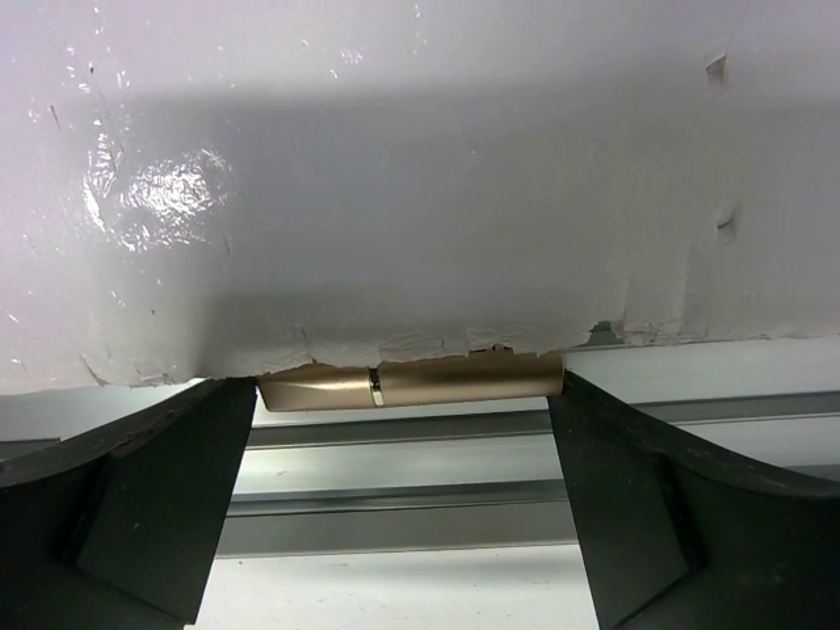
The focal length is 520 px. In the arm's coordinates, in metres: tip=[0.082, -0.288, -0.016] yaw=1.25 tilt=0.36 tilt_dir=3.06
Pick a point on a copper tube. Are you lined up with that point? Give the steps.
Copper tube: at (491, 374)
Where the gripper would land: (401, 379)
Offset right in the image ≈ 0.025 m
Offset up in the image ≈ 0.014 m
Image right, in the arm's axes = (cos(yaw), sin(yaw)) = (cos(1.25), sin(1.25)) = (0.315, 0.949)
Image up, in the arm's axes = (-sin(yaw), cos(yaw)) = (-0.949, 0.315)
Move = offset right · image right + offset up · image up = 0.025 · (0.315, 0.949) + 0.014 · (-0.949, 0.315) = (-0.005, 0.028) m
New position = tip + move = (0.082, -0.288) + (-0.005, 0.028) = (0.077, -0.260) m
Distance to move = √((-0.005)² + 0.028²) = 0.028 m
Lined up (within 0.02 m)? 0.028 ≥ 0.02, so no
